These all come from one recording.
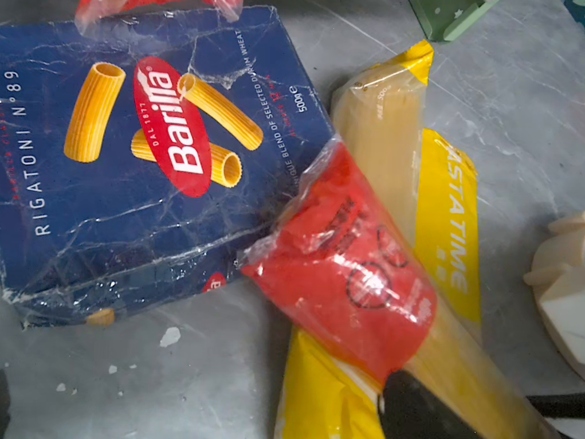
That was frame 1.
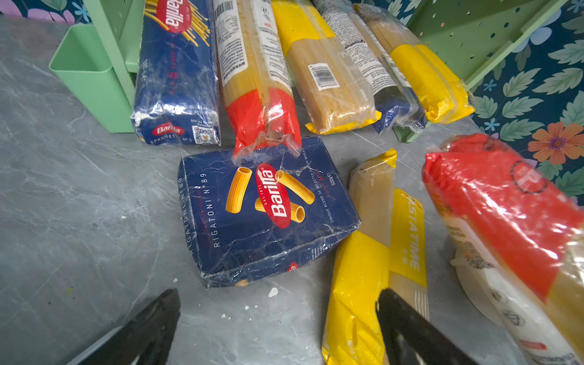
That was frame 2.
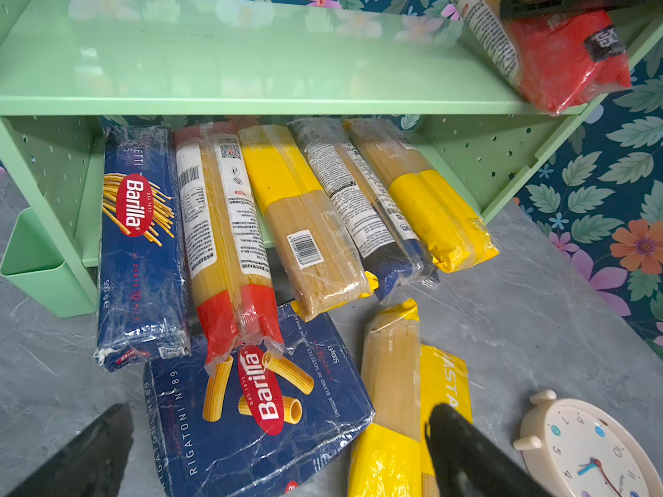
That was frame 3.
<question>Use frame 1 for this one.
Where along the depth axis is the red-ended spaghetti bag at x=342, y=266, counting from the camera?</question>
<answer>7.3 in.</answer>
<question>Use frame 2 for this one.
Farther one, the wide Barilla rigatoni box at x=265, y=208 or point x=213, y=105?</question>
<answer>The wide Barilla rigatoni box at x=265, y=208, it's more distant.</answer>
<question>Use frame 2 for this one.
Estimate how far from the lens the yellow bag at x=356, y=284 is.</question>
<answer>It's 9.5 in away.</answer>
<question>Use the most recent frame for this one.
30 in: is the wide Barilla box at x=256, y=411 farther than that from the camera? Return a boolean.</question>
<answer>false</answer>
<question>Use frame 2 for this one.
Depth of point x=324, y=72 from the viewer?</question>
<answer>Maybe 9.0 in.</answer>
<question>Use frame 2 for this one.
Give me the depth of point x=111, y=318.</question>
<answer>The camera is 8.5 in from point x=111, y=318.</answer>
